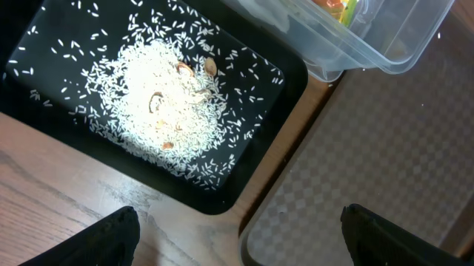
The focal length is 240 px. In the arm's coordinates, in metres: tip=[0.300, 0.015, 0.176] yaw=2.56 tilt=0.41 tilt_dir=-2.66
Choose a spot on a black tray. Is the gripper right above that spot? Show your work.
Black tray: at (211, 202)
Where the gripper would land: (205, 146)
Offset right in the image ≈ 0.005 m
Offset up in the image ≈ -0.061 m
Image right, in the arm's axes = (cos(yaw), sin(yaw)) = (cos(2.56), sin(2.56)) = (-0.836, 0.549)
Image up, in the arm's axes = (-sin(yaw), cos(yaw)) = (-0.549, -0.836)
Move = offset right * image right + offset up * image up = 0.005 * (-0.836, 0.549) + (-0.061) * (-0.549, -0.836) = (0.029, 0.054) m
Target = tip + move = (0.300, 0.015) + (0.029, 0.054) = (0.329, 0.069) m
Distance to move = sqrt(0.029^2 + 0.054^2) = 0.061 m
Lined up (within 0.02 m)? 0.061 >= 0.02, so no
